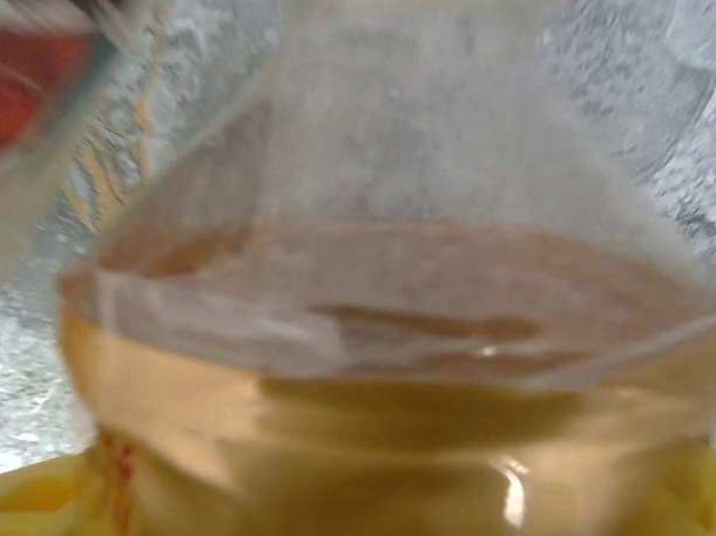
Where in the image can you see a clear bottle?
(389, 224)

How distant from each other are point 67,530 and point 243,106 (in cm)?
6.7

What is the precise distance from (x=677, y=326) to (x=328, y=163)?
7.7 centimetres

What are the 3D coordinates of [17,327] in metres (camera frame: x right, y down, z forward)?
(-0.066, 0.012, 0.089)

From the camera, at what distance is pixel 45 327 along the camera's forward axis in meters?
0.09

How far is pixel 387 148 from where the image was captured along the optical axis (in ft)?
0.27

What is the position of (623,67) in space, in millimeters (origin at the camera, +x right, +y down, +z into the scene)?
(46, -35, 78)

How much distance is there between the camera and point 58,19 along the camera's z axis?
0.249ft

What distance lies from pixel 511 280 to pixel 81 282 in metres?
0.08

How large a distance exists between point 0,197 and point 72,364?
0.03 m

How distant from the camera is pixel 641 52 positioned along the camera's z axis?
0.08 metres

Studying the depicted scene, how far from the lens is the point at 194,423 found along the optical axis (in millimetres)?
83

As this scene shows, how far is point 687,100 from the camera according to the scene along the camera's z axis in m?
0.08

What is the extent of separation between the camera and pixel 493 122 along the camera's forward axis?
0.264 ft

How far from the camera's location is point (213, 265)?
0.09 meters
